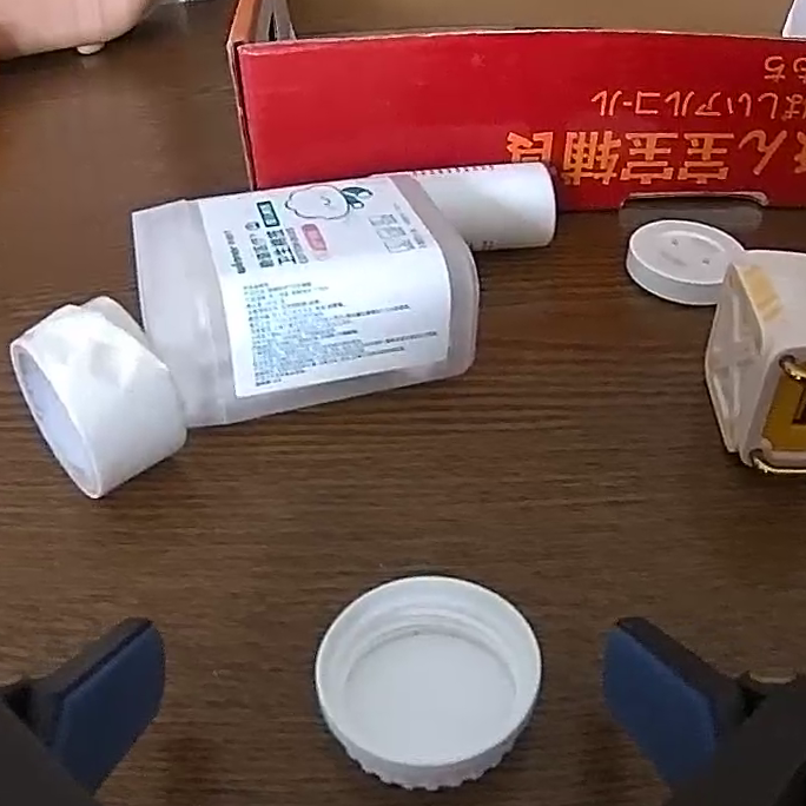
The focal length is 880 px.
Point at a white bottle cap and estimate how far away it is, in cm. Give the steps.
Location: (429, 699)
Edges: (315, 682), (541, 682)
Size in the image = 541 - 315 = 226 px
Actual size ≈ 4.1 cm
Depth = focal length * actual size / size in the image = 880 * 4.1 / 226 = 16.0 cm
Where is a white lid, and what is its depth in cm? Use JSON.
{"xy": [685, 259], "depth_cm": 27.2}
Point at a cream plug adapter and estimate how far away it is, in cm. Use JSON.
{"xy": [794, 363], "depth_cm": 18.9}
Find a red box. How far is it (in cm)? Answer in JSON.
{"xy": [629, 127], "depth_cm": 28.7}
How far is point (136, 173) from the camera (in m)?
0.364
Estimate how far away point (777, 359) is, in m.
0.189
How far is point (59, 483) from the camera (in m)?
0.220
